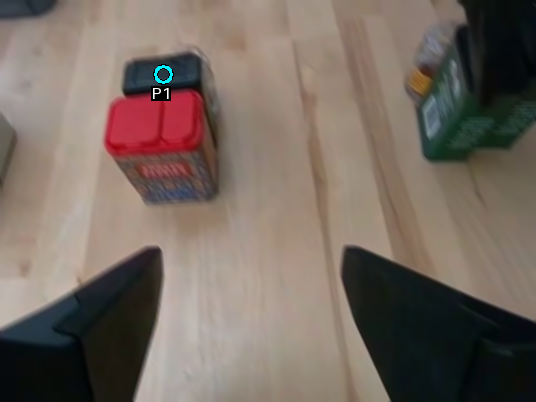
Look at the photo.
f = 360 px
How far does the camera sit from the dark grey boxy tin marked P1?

approximately 25.4cm

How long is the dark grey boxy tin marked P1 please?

approximately 5.7cm

